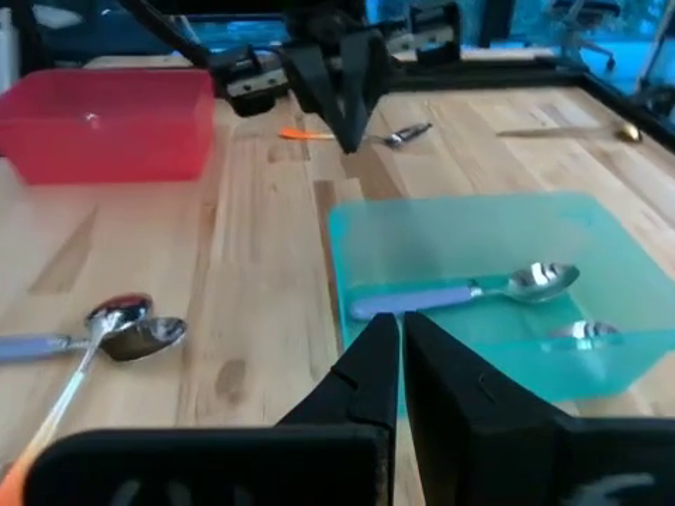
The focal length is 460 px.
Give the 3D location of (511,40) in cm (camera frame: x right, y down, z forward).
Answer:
(126.4, -155.0, 325.7)

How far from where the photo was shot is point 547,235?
1.041ft

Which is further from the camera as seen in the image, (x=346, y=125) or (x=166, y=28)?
(x=166, y=28)

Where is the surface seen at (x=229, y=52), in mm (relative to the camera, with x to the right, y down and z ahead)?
(-78, -146, 337)

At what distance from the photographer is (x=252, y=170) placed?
46.6 cm

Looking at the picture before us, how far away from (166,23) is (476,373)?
60.4cm

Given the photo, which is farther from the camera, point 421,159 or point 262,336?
point 421,159

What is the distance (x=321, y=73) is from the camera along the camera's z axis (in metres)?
0.314

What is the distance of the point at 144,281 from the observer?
34.0cm

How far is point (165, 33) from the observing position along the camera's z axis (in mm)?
554

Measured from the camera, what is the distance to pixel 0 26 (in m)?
0.514

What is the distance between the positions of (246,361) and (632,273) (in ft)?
0.808

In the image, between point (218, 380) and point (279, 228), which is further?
point (279, 228)

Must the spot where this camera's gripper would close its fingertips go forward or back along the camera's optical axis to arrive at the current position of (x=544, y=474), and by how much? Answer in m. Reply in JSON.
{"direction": "back", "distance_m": 0.069}

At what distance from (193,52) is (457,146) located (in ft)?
1.131

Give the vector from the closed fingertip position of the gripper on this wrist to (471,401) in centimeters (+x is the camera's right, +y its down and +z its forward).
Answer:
(0.3, 0.2, -4.6)

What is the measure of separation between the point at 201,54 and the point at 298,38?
30.3 cm

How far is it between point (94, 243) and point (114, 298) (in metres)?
0.083

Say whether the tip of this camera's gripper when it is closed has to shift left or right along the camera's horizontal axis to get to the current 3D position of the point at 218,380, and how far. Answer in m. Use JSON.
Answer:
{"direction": "left", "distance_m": 0.086}

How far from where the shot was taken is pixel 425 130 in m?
0.536

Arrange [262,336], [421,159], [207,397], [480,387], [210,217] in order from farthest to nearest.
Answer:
1. [421,159]
2. [210,217]
3. [262,336]
4. [207,397]
5. [480,387]

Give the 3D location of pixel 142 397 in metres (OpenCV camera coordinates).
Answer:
(-0.112, 0.083, 0.268)

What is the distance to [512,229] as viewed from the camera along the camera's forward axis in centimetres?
31.7

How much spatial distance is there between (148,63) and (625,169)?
0.653 m

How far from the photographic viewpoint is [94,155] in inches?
16.52

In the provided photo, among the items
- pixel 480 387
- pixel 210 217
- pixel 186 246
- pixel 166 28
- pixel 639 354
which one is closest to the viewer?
pixel 480 387

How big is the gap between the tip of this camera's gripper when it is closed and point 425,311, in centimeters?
21.4
